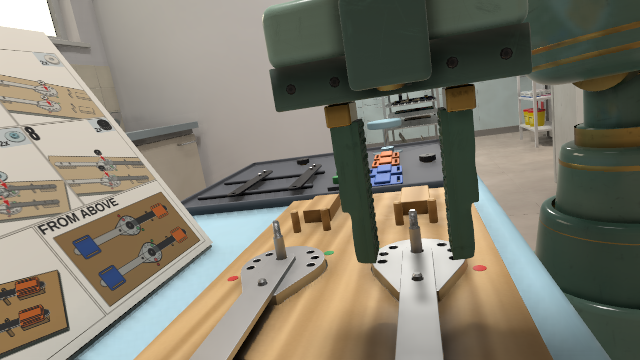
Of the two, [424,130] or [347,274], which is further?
[424,130]

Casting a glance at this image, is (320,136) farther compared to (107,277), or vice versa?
(320,136)

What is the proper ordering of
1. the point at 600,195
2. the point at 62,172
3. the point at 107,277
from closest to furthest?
1. the point at 107,277
2. the point at 62,172
3. the point at 600,195

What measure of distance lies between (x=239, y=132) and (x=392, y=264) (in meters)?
2.373

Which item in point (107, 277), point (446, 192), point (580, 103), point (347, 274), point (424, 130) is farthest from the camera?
point (424, 130)

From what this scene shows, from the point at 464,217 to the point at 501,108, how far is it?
615.3cm

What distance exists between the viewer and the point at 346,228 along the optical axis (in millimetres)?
391

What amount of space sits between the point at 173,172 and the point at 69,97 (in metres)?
1.959

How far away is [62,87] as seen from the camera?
16.07 inches

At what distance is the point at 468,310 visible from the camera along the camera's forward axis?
0.222m

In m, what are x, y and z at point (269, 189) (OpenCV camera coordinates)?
(-0.084, 0.016, 0.656)

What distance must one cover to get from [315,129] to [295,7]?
227.4 cm

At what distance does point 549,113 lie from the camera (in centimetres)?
498.8

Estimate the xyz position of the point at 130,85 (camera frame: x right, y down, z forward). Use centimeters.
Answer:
(-127.9, -63.8, 265.0)

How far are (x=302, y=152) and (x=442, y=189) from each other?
203.7 centimetres

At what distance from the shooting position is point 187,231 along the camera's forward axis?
1.403 feet

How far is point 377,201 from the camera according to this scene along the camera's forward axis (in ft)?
1.537

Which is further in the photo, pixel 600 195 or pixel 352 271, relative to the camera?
pixel 600 195

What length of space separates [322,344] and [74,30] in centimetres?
289.0

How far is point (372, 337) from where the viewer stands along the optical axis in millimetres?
212

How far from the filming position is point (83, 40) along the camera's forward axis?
97.31 inches

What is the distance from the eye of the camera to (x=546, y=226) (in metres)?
0.706

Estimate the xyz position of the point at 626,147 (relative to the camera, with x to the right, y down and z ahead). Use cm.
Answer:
(47.8, -5.1, 61.3)
